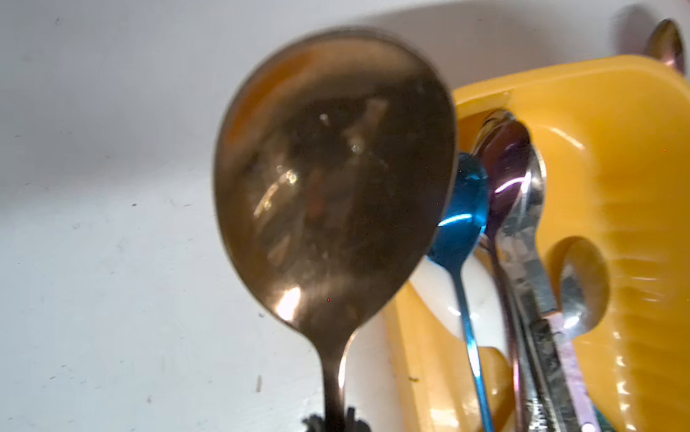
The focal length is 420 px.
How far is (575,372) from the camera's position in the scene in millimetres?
223

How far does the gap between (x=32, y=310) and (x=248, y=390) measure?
0.341 feet

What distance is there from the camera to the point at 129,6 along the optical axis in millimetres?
192

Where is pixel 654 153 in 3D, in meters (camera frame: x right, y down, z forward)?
(0.157, -0.030, 0.218)

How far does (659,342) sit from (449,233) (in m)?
0.14

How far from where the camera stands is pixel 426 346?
22.8cm

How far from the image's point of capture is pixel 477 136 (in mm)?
204

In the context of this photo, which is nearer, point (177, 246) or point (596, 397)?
point (177, 246)

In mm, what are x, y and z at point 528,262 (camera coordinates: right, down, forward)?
(95, 22, 223)

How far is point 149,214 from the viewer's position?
0.20 metres

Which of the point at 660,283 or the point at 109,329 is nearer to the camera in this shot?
the point at 109,329

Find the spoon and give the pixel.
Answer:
(336, 172)

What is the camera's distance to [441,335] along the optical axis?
0.23 meters

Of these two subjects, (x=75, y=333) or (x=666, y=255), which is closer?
(x=75, y=333)

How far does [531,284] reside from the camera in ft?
0.73

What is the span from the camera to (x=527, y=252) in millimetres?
222

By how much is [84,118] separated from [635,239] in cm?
29.1

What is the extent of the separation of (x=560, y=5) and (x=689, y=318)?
173mm
